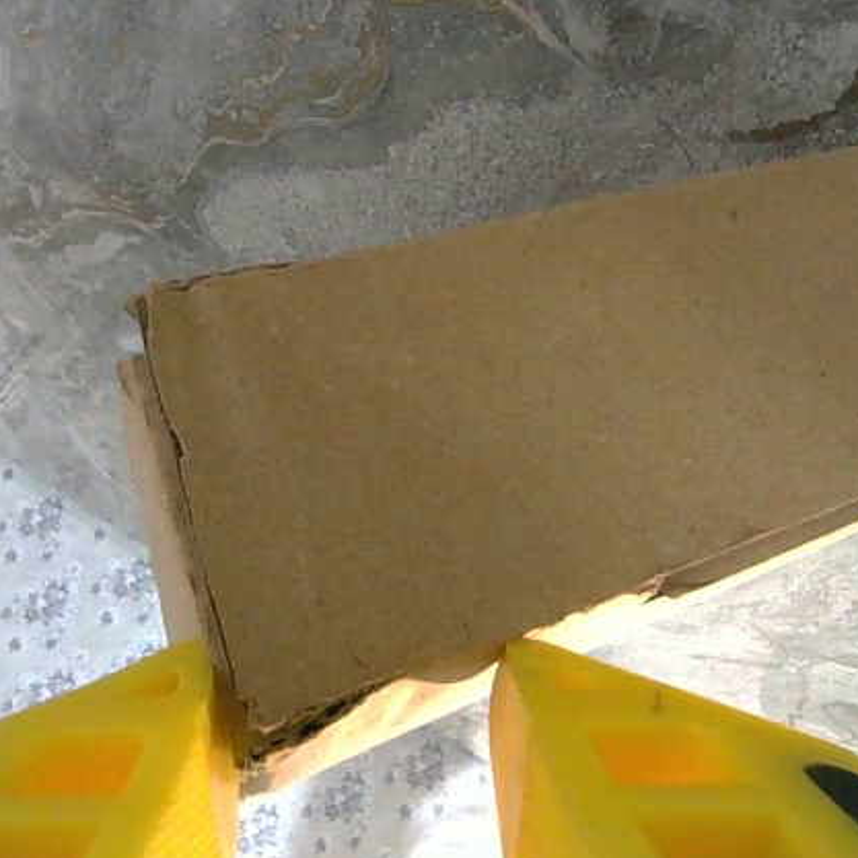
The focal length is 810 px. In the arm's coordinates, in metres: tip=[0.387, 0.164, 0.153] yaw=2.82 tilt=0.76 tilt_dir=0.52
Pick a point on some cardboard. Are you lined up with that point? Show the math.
Cardboard: pixel (566, 418)
Spot straight below the gripper: (369, 681)
Error right in the picture ≈ 0.006 m
Error up in the picture ≈ 0.014 m
Picture right, in the arm's axes = (cos(yaw), sin(yaw)) = (cos(2.82), sin(2.82)) = (-0.949, 0.316)
Picture up, in the arm's axes = (-sin(yaw), cos(yaw)) = (-0.316, -0.949)
Move = error right · picture right + error up · picture up = 0.006 · (-0.949, 0.316) + 0.014 · (-0.316, -0.949) = (-0.010, -0.011) m
Target = tip + move = (0.387, 0.164) + (-0.010, -0.011) = (0.377, 0.153) m
Distance to move = √((-0.010)² + (-0.011)²) = 0.015 m
Lined up (within 0.02 m)? 0.015 < 0.02, so yes
